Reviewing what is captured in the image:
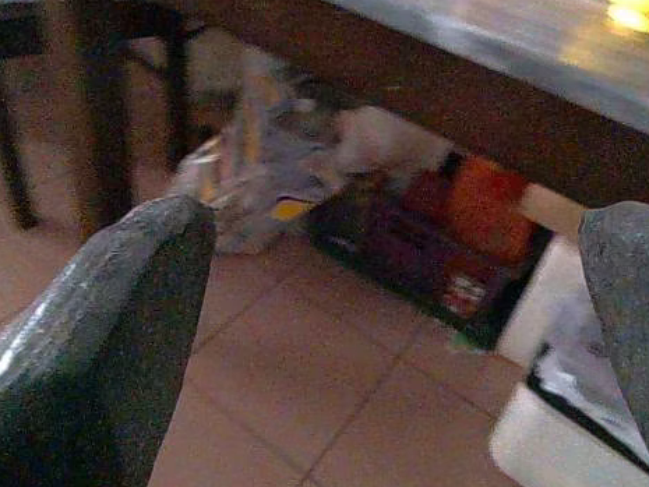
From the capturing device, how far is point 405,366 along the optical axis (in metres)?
1.032

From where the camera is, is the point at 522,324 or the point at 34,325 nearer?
the point at 34,325

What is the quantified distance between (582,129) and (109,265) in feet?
1.076

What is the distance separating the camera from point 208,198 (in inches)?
43.54

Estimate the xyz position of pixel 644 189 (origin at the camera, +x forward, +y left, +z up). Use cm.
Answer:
(33.3, -19.5, 3.3)

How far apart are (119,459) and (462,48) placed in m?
0.319

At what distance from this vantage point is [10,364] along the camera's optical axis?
61 mm

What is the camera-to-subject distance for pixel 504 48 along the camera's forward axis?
0.320 m

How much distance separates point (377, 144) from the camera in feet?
3.520

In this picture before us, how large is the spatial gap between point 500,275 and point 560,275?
4.44 inches

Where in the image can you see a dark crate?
(418, 244)

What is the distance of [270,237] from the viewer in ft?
3.665

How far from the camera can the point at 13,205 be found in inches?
41.84

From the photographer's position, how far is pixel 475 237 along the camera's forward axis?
1007 mm

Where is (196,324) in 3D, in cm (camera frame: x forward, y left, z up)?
(9.5, 2.1, -1.3)

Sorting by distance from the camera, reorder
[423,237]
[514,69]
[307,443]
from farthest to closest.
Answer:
[423,237]
[307,443]
[514,69]

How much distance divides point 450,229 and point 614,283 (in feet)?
3.167

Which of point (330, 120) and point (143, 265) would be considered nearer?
point (143, 265)
